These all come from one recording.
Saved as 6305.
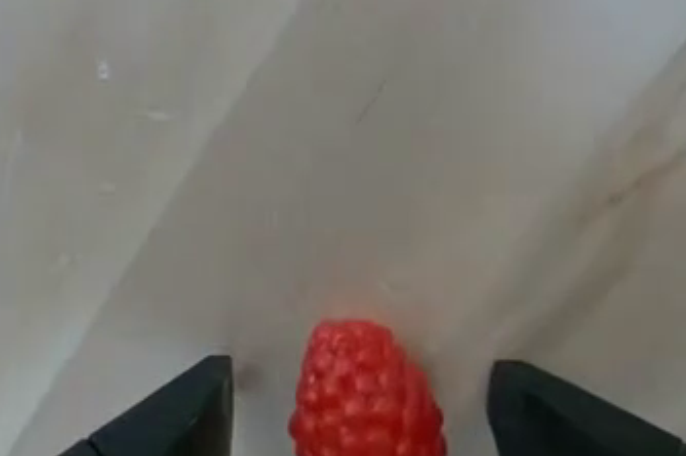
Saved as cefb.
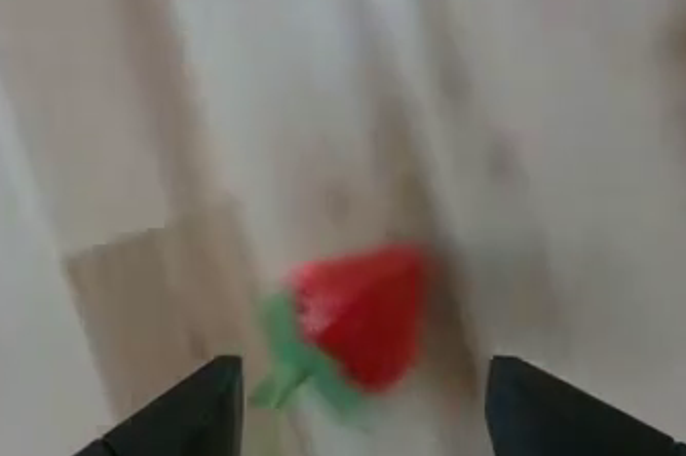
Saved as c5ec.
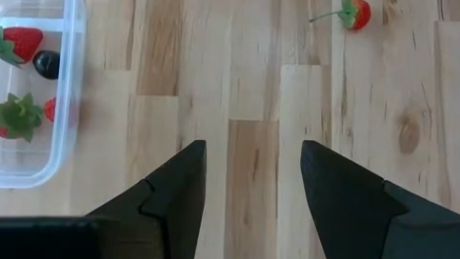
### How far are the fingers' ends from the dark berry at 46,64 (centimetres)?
23.5

